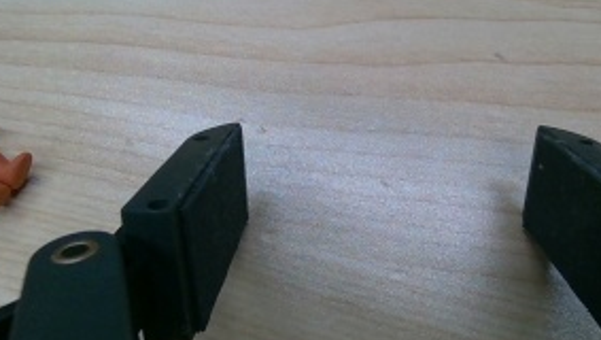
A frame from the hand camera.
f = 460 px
depth at point (132, 92) = 0.127 metres
point (232, 309) range from camera = 0.101 metres
point-to-point distance point (232, 309)–point (345, 71) = 0.066 metres
distance camera to point (351, 192) = 0.110 metres
estimated depth of point (345, 71) = 0.124 metres
point (262, 83) depth (from camera) = 0.125 metres
